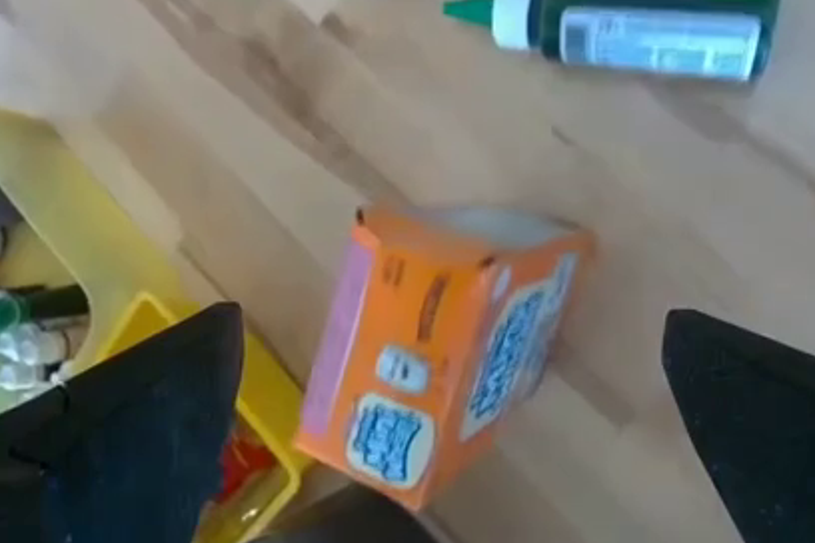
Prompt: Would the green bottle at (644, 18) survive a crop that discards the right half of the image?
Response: no

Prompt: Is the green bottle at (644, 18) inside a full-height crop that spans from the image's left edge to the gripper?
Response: no

